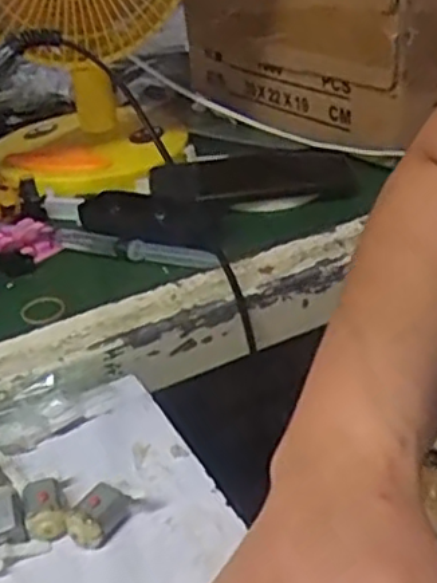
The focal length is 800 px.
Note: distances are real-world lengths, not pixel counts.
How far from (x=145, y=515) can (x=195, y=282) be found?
0.191 m

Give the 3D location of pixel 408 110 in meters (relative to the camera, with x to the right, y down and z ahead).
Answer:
(0.157, -0.150, 0.661)

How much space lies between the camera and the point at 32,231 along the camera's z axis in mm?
630

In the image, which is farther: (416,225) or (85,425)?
(85,425)

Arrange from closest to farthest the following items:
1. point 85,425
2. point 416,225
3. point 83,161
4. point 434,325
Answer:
point 434,325, point 416,225, point 85,425, point 83,161

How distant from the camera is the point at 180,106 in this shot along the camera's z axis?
0.846 m

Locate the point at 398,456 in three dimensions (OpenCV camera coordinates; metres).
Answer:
(0.058, 0.053, 0.265)

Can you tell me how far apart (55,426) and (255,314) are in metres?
0.155

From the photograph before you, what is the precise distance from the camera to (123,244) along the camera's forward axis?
588 millimetres

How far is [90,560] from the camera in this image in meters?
0.365

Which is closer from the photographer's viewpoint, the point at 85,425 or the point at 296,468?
the point at 296,468

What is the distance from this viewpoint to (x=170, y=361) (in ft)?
1.662

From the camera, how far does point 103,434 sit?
0.433 meters

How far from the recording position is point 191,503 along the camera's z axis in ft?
1.272

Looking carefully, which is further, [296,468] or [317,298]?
[317,298]

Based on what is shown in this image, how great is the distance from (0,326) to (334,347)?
10.95 inches

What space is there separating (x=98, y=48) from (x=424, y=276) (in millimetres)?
431

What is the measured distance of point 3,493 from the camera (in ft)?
1.256

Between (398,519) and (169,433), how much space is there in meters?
0.200

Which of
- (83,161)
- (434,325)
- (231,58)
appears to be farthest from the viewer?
(231,58)

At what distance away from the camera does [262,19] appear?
775mm

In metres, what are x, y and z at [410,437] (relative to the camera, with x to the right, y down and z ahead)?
(0.064, 0.049, 0.274)

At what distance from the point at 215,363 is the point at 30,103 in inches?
20.45
